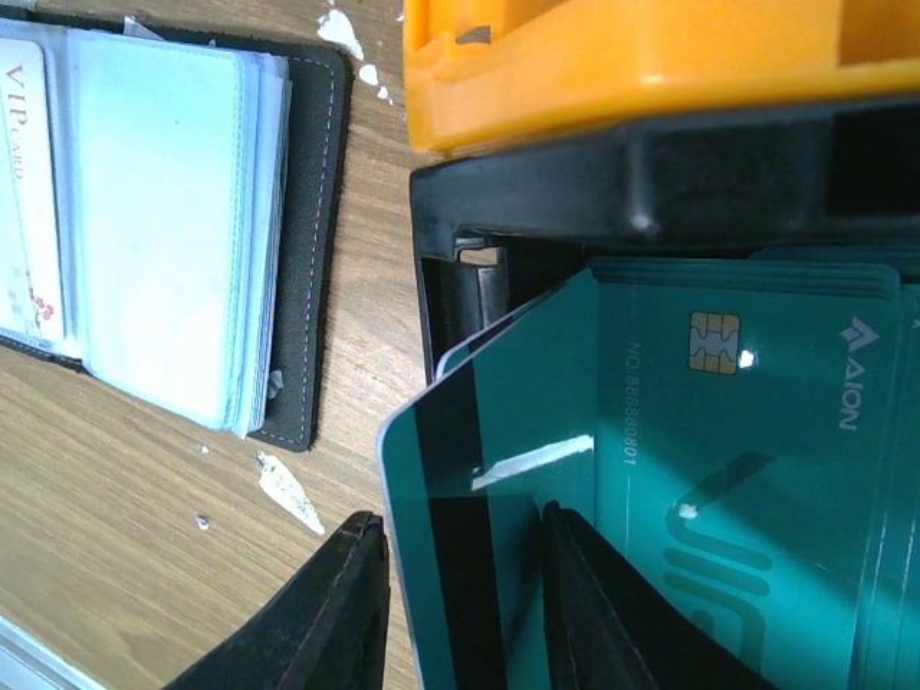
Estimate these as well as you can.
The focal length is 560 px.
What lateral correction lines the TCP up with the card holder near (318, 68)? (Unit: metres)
Should be 0.034 metres left.
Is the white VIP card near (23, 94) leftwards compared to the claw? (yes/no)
yes
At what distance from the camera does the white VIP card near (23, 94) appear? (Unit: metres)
About 0.154 metres.
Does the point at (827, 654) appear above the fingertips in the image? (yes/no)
No.
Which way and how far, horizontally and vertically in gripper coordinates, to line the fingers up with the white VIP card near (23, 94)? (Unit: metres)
You'd move 0.121 metres left and 0.066 metres up.
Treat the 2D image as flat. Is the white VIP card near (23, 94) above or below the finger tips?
The white VIP card near (23, 94) appears above the finger tips in the 2D image.
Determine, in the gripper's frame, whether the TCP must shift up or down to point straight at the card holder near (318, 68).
Shift up.
